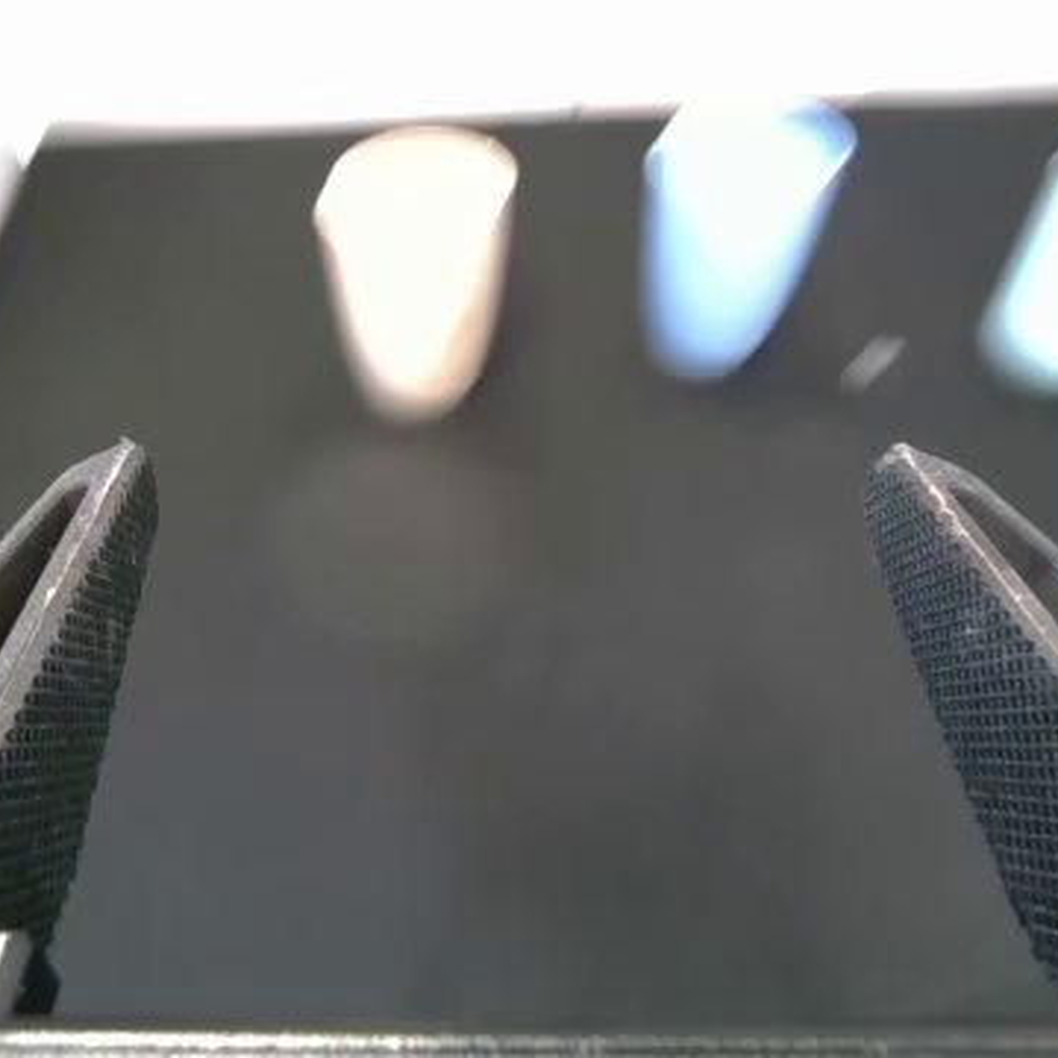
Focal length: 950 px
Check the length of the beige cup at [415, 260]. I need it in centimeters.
I make the beige cup at [415, 260] about 13.1 centimeters.
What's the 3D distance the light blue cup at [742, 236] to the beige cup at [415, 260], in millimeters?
Roughly 142 millimeters in a straight line.
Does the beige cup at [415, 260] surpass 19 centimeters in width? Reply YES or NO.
NO.
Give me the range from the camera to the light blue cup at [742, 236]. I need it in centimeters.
Estimated at 40.6 centimeters.
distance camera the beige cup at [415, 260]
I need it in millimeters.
I'd say 387 millimeters.
